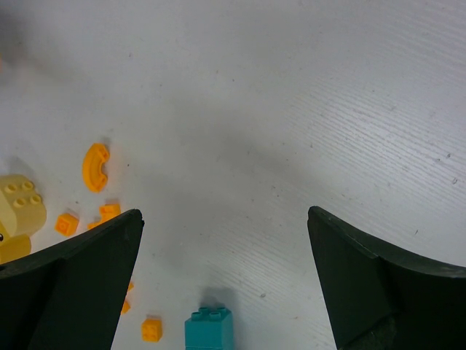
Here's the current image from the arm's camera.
Is the gripper to the left of the yellow face block at (151, 327) in the image?
A) No
B) Yes
Answer: A
The teal block at (209, 327) is to the right of the end effector, true?
A) Yes
B) No
Answer: B
